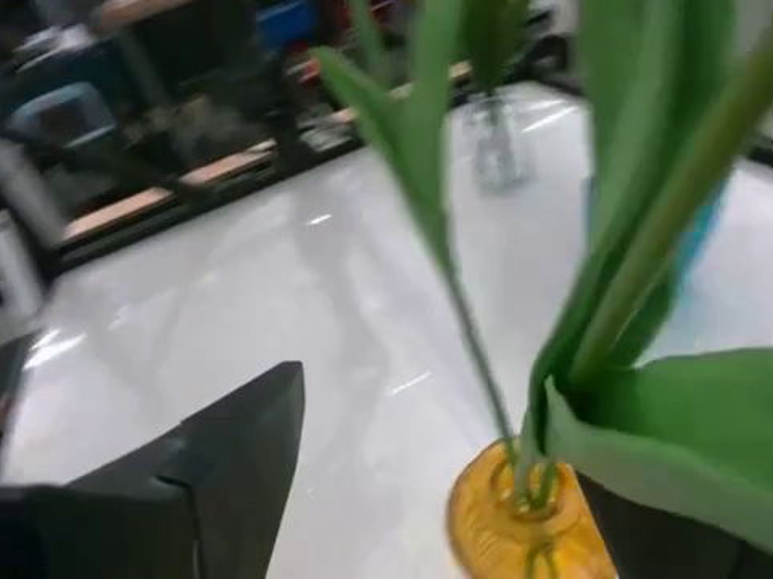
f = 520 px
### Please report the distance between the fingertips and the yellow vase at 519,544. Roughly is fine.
approx. 11 centimetres

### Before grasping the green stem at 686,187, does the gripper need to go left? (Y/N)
N

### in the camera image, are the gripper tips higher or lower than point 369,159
lower

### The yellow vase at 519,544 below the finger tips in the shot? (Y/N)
Y

